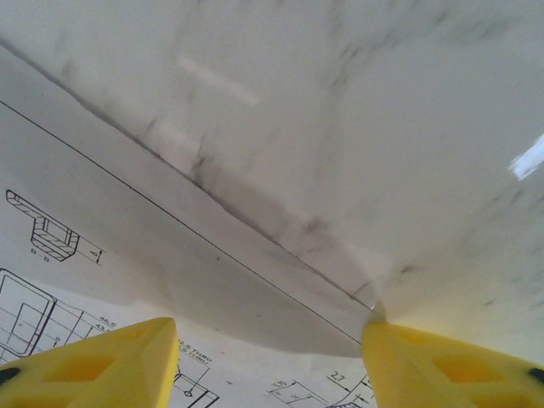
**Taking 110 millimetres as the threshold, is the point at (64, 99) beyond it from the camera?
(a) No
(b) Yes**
a

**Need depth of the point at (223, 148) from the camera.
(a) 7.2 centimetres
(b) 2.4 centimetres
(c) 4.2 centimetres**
a

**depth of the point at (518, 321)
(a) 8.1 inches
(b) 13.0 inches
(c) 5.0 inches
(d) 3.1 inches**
d

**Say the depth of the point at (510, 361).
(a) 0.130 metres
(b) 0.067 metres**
b

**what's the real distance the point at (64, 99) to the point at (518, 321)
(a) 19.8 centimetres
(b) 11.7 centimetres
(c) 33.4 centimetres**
b

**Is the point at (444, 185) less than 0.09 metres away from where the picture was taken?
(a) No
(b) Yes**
b

